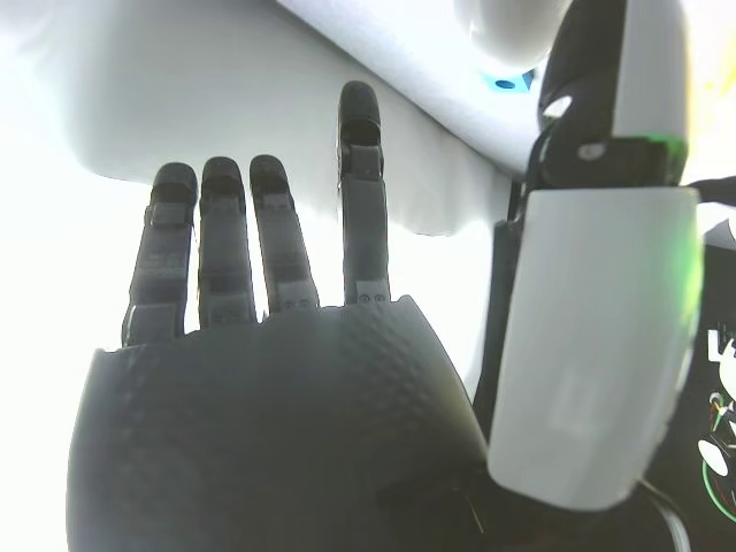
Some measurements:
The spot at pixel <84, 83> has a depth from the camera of 8.7 inches.
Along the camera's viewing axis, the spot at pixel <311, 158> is 12.7 inches out.
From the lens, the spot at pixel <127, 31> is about 8.9 inches away.
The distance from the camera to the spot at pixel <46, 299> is 9.2 inches.
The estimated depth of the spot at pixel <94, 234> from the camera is 9.6 inches.
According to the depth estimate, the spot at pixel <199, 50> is 10.0 inches from the camera.
